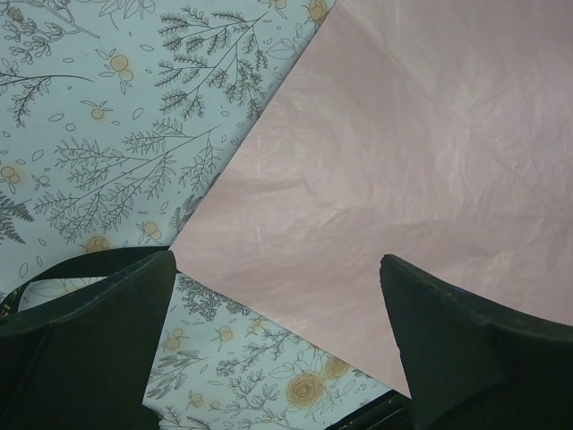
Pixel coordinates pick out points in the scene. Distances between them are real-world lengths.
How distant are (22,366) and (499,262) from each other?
1.445 feet

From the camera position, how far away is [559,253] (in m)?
0.41

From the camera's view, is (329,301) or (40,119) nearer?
(40,119)

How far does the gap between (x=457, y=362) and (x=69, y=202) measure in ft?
0.94

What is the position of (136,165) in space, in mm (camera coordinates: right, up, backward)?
(-115, 43, -282)

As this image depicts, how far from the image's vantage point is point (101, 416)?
90 millimetres

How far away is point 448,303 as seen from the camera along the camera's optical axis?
0.09 m

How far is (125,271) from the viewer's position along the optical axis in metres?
0.12

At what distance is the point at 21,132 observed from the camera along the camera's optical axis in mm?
258

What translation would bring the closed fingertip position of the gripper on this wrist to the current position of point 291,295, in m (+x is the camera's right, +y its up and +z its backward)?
(0.013, -0.054, -0.179)

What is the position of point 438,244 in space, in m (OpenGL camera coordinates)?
(0.166, -0.027, -0.366)

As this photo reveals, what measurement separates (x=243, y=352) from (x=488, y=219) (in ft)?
0.96

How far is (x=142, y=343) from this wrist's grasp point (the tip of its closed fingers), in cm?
6.0

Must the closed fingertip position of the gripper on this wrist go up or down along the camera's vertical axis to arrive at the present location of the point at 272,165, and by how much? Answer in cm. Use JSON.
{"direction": "up", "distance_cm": 6.3}

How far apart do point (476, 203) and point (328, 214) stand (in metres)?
0.17

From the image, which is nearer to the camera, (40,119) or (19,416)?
(19,416)

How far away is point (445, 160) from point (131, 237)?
30.6 centimetres

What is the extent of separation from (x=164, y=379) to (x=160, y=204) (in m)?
0.16

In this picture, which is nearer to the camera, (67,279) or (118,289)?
(118,289)

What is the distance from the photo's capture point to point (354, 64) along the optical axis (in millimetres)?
314

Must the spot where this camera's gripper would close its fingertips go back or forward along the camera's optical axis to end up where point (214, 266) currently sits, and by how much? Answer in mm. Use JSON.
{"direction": "forward", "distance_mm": 145}

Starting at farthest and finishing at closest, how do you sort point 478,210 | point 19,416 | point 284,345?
1. point 478,210
2. point 284,345
3. point 19,416

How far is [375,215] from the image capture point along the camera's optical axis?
0.34 meters

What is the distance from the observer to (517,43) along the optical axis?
1.166ft

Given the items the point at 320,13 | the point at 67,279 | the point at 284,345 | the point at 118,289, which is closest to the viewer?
the point at 118,289

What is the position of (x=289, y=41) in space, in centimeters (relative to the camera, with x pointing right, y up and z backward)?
(0.9, 15.1, -29.8)

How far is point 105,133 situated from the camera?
0.27 meters
